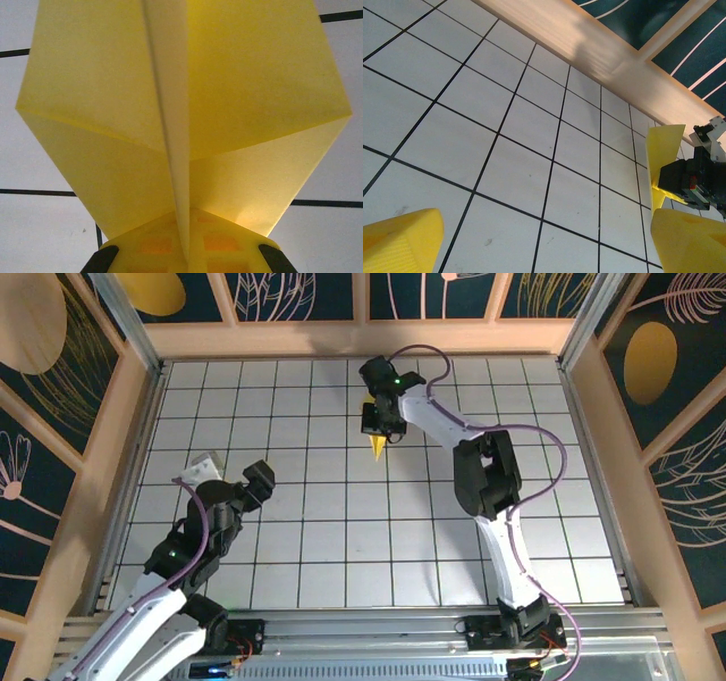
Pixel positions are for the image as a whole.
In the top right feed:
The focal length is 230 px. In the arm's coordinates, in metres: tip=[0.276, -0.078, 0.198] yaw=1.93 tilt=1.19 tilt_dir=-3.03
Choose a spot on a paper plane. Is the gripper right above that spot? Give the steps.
Paper plane: pixel (663, 151)
Going straight down, the gripper lands at: (446, 271)
Offset right in the picture ≈ 0.290 m
Offset up in the picture ≈ 0.185 m
Picture right, in the arm's axes = (cos(yaw), sin(yaw)) = (cos(1.93), sin(1.93)) = (-0.352, 0.936)
Picture up, in the arm's axes = (-sin(yaw), cos(yaw)) = (-0.936, -0.352)
Move = offset right * picture right + offset up * picture up = 0.290 * (-0.352, 0.936) + 0.185 * (-0.936, -0.352) = (-0.275, 0.206) m
New position = tip + move = (0.276, -0.078) + (-0.275, 0.206) = (0.001, 0.128) m
Distance to move = sqrt((-0.275)^2 + 0.206^2) = 0.344 m
Lined up (within 0.02 m)? 0.344 >= 0.02, so no
